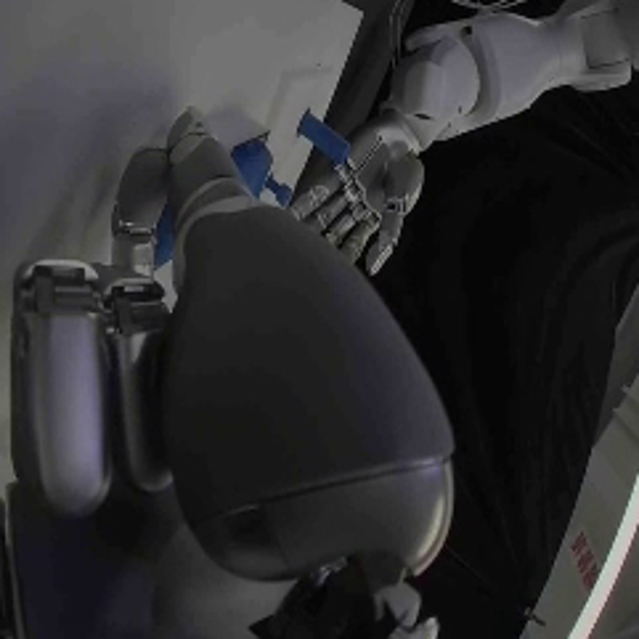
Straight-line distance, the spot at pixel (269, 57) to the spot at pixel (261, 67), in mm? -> Approximately 8 mm
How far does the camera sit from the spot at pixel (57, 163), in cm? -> Approximately 8.0 cm
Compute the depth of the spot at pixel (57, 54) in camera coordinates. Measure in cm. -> Approximately 6.1 cm
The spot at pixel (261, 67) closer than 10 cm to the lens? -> Nope
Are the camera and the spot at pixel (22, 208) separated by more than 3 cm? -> Yep
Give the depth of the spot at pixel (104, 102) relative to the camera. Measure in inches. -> Approximately 3.4 in
